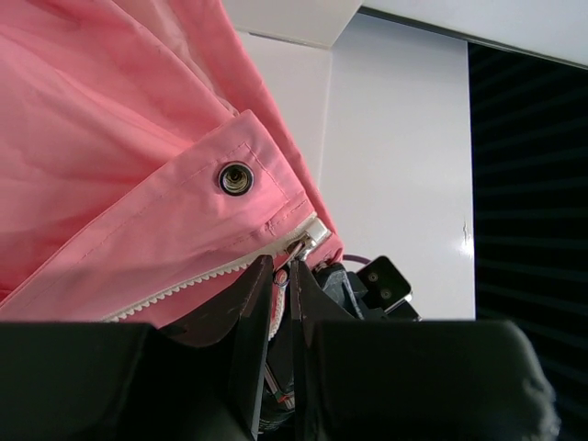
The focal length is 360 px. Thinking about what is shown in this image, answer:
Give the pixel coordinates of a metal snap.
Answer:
[236, 177]

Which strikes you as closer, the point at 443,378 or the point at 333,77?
the point at 443,378

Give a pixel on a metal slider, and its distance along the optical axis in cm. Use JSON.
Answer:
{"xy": [305, 241], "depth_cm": 16.2}

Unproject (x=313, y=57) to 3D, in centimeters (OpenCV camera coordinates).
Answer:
(4.2, -35.9, 77.6)

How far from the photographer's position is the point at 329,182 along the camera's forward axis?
770 millimetres

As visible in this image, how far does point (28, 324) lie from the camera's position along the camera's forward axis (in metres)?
0.03

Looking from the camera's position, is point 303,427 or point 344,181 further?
point 344,181

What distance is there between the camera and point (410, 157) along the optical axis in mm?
805

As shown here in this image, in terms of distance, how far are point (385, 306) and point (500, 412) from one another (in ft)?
0.93

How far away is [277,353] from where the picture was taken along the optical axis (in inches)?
7.77

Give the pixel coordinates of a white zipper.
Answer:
(197,280)

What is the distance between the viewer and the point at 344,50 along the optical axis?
776 mm

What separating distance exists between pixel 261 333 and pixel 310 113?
2.333 ft

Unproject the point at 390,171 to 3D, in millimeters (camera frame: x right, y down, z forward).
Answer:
(211, -116, 796)

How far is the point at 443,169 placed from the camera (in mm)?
823

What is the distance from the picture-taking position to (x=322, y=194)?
0.77m

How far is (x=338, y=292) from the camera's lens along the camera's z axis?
19.2 centimetres

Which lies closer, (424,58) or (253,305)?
(253,305)

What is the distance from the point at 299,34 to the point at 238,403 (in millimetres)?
778

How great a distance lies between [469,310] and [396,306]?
25.26 inches
